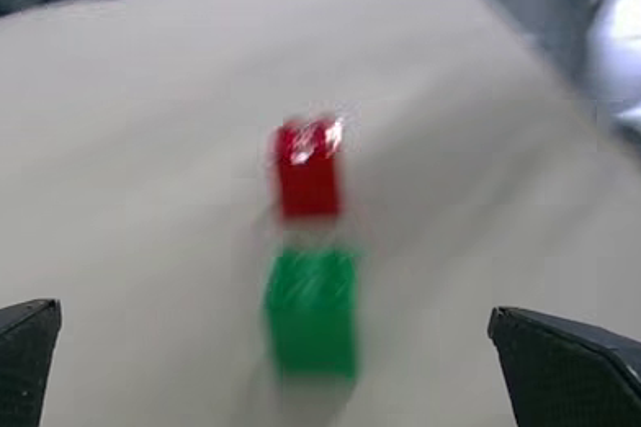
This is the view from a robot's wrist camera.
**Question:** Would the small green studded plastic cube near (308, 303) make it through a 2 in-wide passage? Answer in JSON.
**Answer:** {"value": true}

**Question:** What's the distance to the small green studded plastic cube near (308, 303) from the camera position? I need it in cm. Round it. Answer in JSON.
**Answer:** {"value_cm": 24}

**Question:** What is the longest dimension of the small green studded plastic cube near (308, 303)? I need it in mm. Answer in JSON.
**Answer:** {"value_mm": 51}

